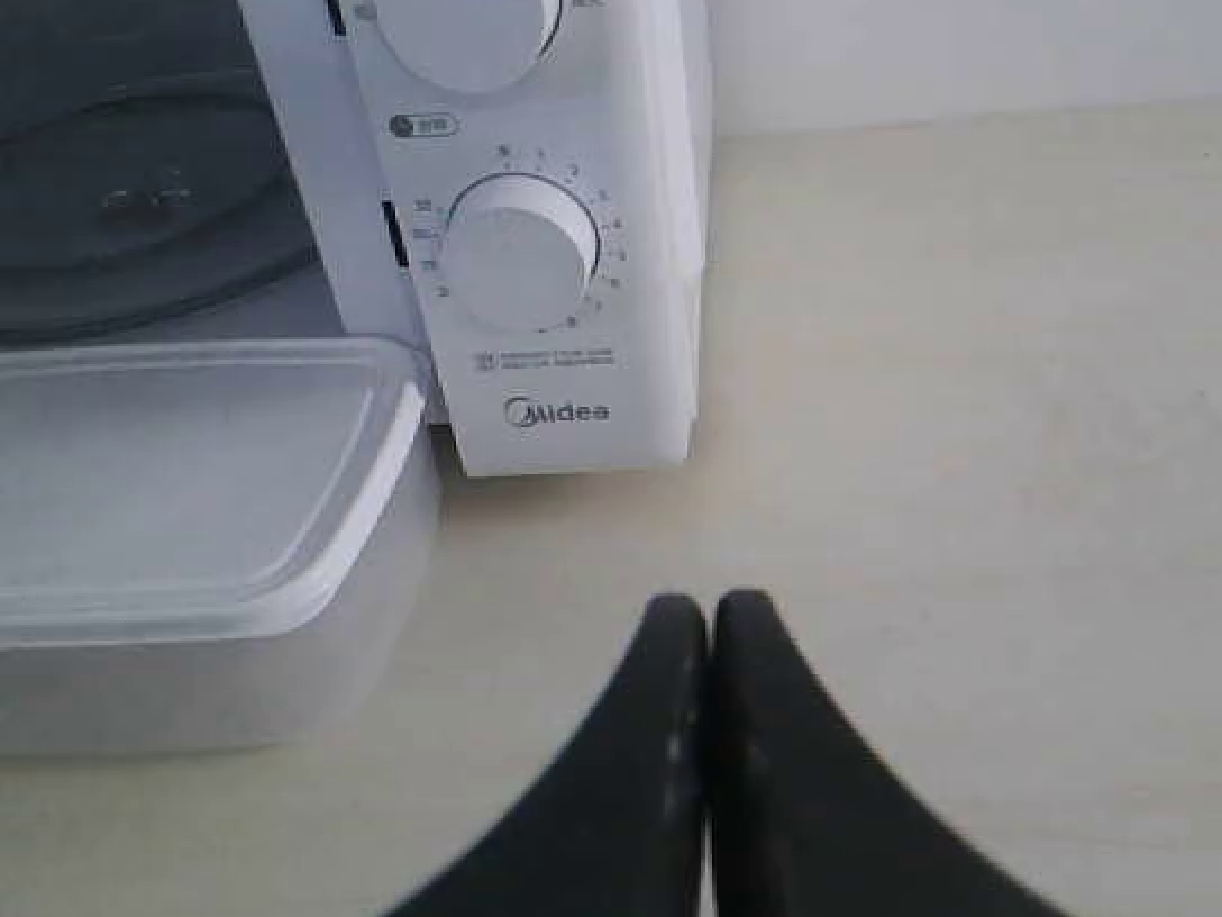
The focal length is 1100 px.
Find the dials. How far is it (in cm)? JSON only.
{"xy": [522, 250], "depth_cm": 32.6}
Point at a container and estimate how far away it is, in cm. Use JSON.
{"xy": [192, 524], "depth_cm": 31.2}
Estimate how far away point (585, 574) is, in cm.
37.5
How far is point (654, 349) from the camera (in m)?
0.359
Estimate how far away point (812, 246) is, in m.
0.553
